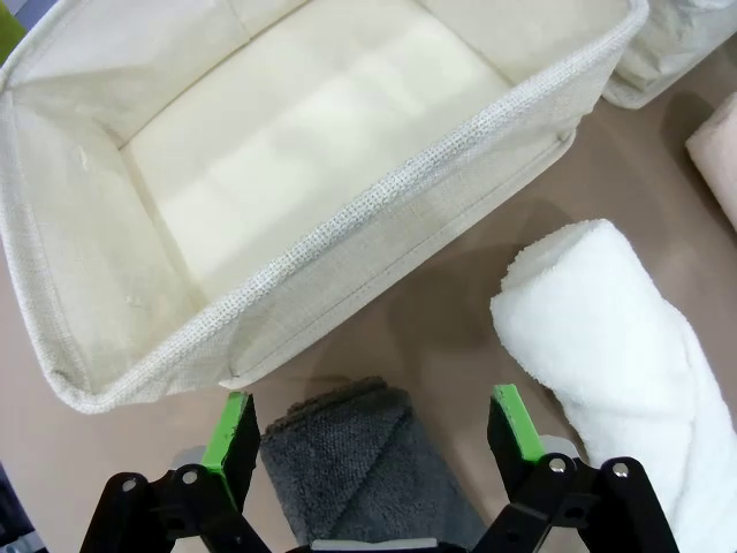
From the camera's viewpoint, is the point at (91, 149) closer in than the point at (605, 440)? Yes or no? no
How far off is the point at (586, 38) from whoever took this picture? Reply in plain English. Around 156 mm.
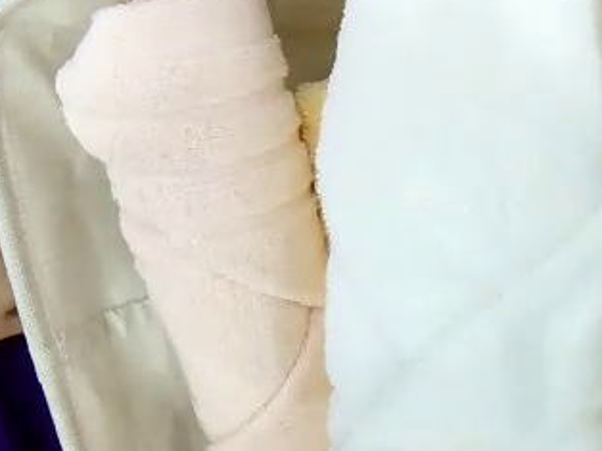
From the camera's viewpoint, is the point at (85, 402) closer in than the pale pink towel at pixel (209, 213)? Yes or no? no
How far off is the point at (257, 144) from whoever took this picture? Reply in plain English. Around 210 mm.
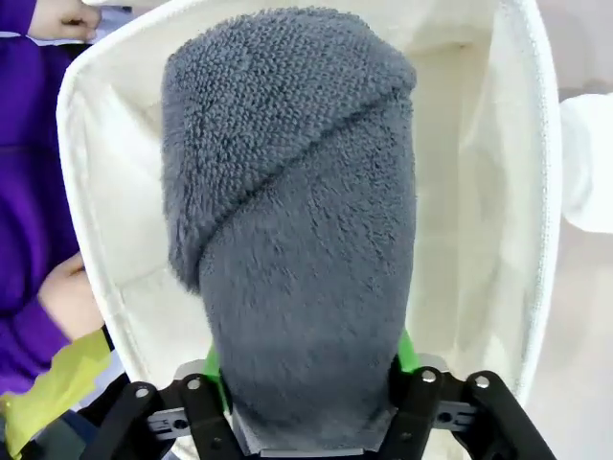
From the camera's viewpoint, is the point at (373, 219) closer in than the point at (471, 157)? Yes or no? yes
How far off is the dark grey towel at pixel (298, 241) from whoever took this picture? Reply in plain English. Around 84 mm.
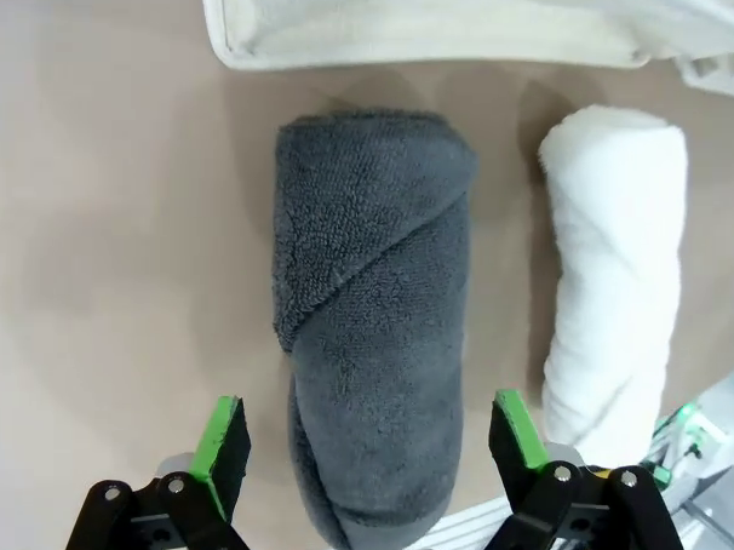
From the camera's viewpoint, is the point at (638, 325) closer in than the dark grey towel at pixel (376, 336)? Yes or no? no
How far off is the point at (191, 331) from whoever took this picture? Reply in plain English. Around 212 mm.
